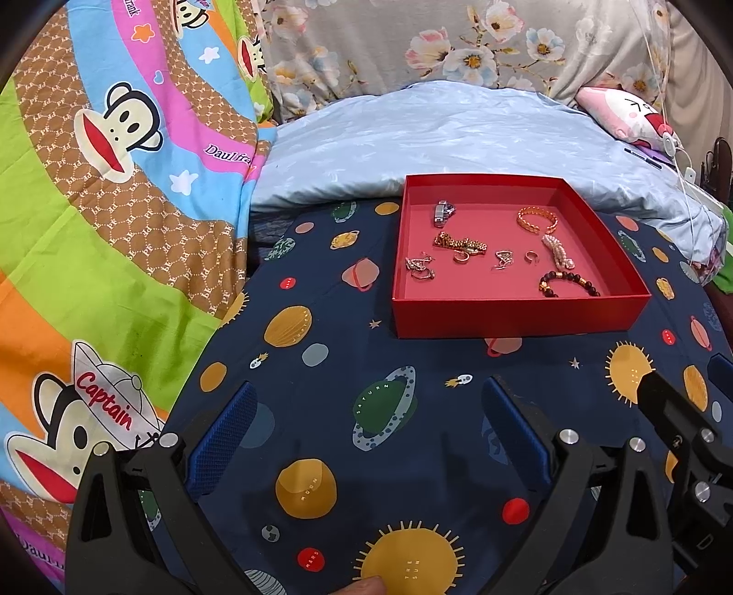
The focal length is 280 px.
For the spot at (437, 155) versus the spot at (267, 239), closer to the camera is the spot at (437, 155).
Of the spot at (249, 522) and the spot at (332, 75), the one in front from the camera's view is the spot at (249, 522).
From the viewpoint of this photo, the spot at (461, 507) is 13.8 cm away.
